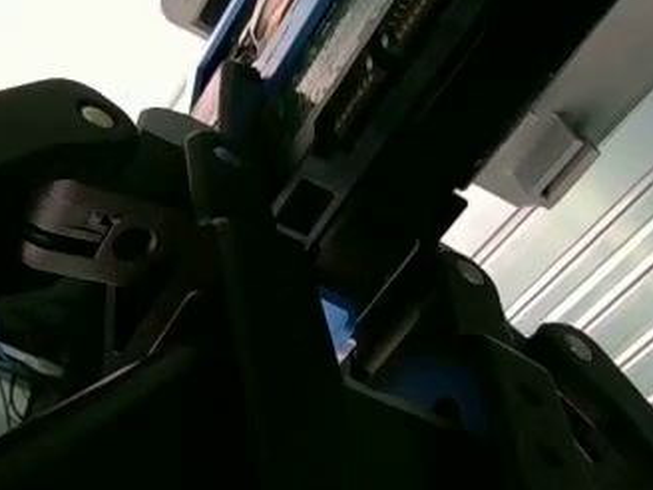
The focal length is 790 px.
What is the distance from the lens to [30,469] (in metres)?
0.065

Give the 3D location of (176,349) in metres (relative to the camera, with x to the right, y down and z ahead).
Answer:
(-0.017, 0.012, 0.087)

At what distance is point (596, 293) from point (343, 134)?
35.7 centimetres

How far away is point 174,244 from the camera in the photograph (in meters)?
0.113

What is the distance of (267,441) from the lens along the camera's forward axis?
0.238 ft

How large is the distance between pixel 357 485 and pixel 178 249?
0.167 feet

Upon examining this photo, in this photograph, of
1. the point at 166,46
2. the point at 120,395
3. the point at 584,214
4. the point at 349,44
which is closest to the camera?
the point at 120,395

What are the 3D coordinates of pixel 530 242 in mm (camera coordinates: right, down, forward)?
(105, -2, 422)

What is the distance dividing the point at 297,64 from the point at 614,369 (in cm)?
7.4

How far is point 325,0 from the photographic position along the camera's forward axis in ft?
0.465

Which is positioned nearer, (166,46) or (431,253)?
(431,253)

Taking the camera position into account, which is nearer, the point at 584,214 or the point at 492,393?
the point at 492,393

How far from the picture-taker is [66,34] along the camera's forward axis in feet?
1.107

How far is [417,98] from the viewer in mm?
115

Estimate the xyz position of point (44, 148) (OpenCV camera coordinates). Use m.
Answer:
(-0.036, -0.012, 0.097)

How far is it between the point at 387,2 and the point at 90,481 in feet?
0.253

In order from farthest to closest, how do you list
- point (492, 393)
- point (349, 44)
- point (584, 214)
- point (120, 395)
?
1. point (584, 214)
2. point (349, 44)
3. point (492, 393)
4. point (120, 395)

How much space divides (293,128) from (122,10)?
236 millimetres

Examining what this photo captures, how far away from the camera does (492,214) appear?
1.344ft

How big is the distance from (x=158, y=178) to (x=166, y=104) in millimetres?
260

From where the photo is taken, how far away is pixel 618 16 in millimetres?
348

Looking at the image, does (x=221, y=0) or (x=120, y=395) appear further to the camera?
(x=221, y=0)

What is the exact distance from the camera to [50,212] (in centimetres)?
10.3
